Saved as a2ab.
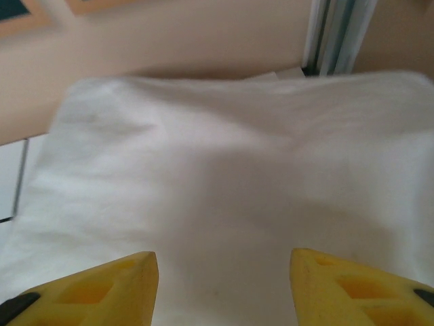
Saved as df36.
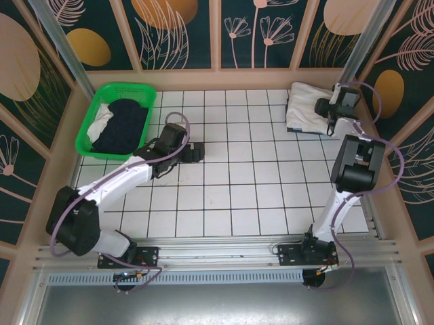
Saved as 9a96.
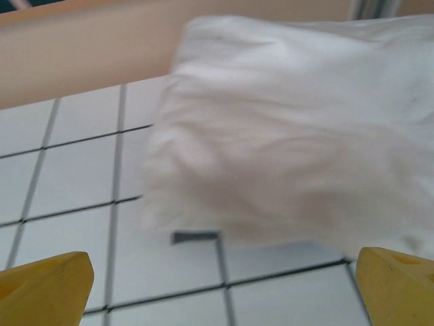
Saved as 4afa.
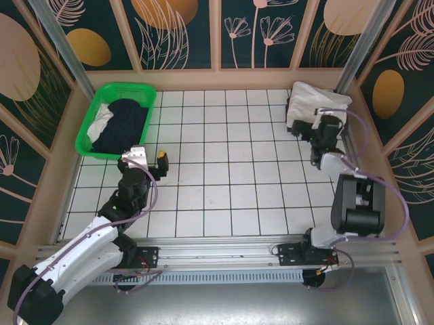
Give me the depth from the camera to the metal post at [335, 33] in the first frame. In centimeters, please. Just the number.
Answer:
27.5
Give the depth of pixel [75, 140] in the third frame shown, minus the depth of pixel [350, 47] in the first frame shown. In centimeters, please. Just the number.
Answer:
6.3
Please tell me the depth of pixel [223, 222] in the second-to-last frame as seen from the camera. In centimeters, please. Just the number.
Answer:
18.1
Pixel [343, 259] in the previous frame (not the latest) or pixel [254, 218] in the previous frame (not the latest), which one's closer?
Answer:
pixel [254, 218] in the previous frame (not the latest)
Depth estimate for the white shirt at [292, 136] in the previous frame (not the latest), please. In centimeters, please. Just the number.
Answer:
19.4
